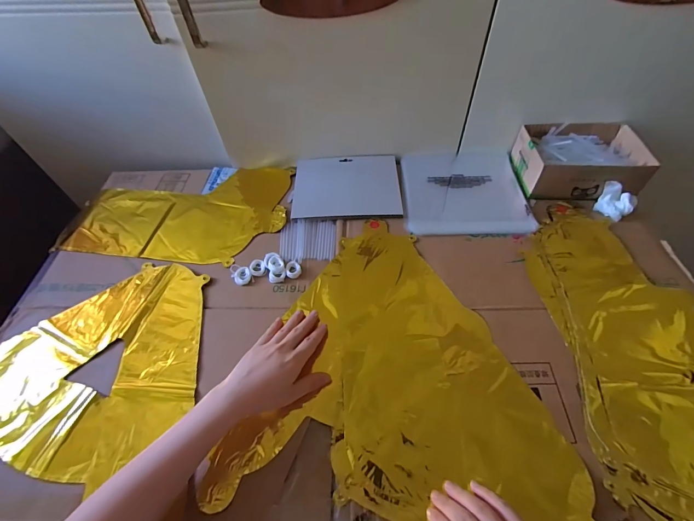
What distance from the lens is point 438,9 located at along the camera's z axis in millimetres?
589

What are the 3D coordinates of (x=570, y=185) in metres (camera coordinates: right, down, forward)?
(0.379, -0.127, 0.576)

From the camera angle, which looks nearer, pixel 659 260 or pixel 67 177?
pixel 659 260

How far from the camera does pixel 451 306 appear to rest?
475 mm

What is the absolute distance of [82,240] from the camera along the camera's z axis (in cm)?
61.4

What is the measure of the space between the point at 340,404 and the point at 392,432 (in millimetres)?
67

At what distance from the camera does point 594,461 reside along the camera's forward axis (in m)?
0.367

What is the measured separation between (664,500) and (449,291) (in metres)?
0.305

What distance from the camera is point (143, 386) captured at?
43.1 cm

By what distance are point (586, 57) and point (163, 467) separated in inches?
35.78

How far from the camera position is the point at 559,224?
55.8 centimetres

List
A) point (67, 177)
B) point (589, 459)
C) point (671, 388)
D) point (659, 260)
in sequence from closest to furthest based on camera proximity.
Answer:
point (589, 459), point (671, 388), point (659, 260), point (67, 177)

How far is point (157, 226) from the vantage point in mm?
600

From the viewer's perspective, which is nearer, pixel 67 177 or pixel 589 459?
pixel 589 459

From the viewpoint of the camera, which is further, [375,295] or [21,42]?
[21,42]

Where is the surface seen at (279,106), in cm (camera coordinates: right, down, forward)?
(-12.7, -28.8, 63.5)

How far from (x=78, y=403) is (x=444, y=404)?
0.454m

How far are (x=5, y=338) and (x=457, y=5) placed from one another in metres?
0.883

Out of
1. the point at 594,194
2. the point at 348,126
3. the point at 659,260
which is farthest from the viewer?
the point at 348,126

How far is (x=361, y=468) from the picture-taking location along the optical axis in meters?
0.371

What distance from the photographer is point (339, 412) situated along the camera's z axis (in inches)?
15.83

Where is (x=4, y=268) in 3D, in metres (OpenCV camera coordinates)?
(-0.940, 0.022, 0.928)

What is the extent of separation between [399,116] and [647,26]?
1.423ft
